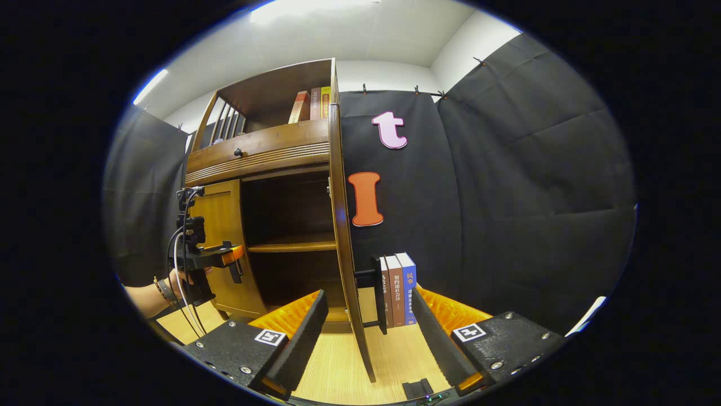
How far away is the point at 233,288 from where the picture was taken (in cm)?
35.2

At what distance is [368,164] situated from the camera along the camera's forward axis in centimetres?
81.8

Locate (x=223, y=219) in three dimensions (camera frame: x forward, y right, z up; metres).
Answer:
(0.346, -0.337, -0.034)

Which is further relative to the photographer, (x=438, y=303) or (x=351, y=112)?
(x=351, y=112)

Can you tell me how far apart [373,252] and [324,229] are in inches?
10.08

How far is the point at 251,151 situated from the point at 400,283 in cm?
51.6

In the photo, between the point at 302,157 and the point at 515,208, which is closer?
the point at 302,157

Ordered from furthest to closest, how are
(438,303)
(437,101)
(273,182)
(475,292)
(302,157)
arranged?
(437,101), (475,292), (273,182), (302,157), (438,303)

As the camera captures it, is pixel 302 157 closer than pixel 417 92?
Yes

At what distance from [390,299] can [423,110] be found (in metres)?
1.044

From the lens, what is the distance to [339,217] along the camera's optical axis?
146mm

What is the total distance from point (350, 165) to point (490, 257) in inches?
32.35

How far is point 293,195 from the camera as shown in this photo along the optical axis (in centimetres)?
71.6

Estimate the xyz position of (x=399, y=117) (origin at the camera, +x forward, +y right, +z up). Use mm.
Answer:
(848, 201, 555)

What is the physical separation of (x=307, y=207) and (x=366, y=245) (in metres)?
0.324

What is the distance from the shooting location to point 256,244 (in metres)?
0.419

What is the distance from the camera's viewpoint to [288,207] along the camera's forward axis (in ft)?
2.341

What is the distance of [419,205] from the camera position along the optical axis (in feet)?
2.694

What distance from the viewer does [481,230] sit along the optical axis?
711 millimetres

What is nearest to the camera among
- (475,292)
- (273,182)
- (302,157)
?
(302,157)

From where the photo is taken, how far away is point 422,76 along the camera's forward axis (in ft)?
3.093

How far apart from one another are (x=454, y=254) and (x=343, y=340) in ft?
2.281

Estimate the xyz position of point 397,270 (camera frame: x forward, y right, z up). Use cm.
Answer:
(40.6, 8.7, -17.4)
